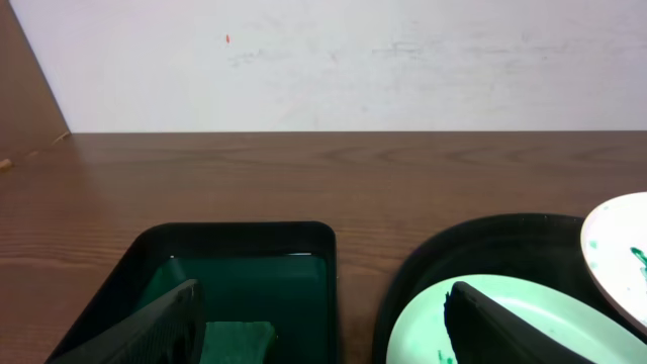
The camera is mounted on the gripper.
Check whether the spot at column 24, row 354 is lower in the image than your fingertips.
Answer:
Yes.
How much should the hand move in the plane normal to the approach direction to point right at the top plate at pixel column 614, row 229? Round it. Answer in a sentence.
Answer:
You'd move 0.28 m right and 0.11 m down.
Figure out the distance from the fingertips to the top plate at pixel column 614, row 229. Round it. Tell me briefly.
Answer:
Approximately 0.36 m.
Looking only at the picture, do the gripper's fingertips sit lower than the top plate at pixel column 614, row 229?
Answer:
Yes.
